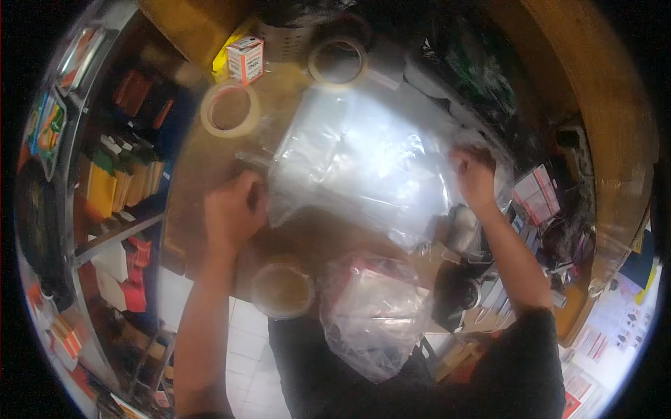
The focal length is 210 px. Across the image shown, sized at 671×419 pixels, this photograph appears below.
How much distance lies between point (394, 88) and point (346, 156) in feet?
0.540

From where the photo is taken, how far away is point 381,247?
1.360ft

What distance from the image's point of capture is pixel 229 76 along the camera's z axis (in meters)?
0.251

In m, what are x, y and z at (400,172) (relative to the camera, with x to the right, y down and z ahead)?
(0.110, -0.073, 0.388)

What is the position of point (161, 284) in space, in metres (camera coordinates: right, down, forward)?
(-1.207, 0.493, 0.984)

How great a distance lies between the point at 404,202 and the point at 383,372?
0.311m

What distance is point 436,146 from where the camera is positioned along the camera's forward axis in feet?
1.270

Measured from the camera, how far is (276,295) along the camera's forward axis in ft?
0.899

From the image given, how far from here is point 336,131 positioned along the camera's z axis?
13.42 inches

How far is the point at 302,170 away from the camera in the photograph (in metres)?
0.334

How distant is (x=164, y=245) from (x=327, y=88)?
0.418 metres

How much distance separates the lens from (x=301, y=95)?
0.311 metres

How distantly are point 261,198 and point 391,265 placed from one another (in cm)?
24.7

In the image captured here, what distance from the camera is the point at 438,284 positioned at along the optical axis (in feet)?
1.650

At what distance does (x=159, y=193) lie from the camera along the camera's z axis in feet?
0.955

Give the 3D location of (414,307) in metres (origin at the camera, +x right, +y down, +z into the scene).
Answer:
(0.147, 0.197, 0.387)
